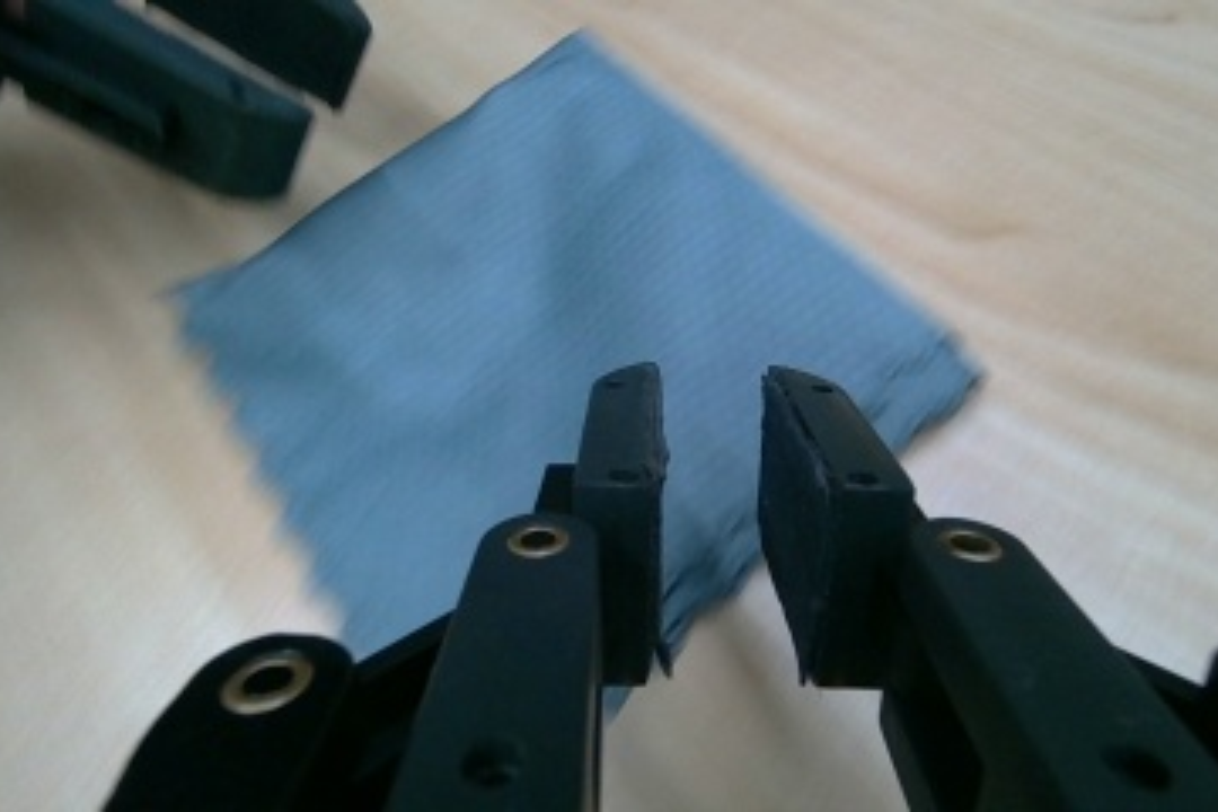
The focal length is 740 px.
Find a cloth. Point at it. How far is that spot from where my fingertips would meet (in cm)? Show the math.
Where the fingertips would meet: at (709, 448), depth ≈ 11.2 cm
Cloth: at (559, 248), depth ≈ 16.9 cm
Ahead = object depth - fingertip depth = 16.9 - 11.2 = 5.7 cm
Right of the fingertips ≈ -3.0 cm
Down from the fingertips ≈ -4.3 cm
Distance = √(ahead² + right² + down²) = √(5.7² + (-3.0)² + (-4.3)²) = 7.7 cm
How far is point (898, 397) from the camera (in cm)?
14.5
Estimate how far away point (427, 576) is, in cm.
13.2
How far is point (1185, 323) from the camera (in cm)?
15.0
